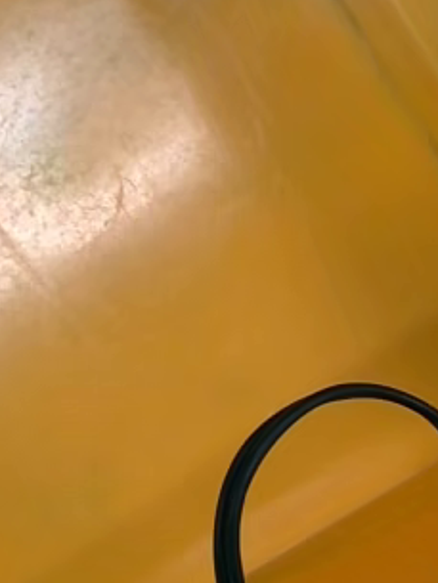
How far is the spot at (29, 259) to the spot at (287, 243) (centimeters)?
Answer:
The distance is about 10.1 cm.
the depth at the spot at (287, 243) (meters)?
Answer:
About 0.287 m from the camera.
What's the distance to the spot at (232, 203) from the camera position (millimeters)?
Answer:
284 mm, roughly.
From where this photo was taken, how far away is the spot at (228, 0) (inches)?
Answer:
Depth: 10.4 in.
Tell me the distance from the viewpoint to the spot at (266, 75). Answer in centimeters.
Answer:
27.1 cm, roughly.
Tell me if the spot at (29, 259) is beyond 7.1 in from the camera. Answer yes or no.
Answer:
Yes
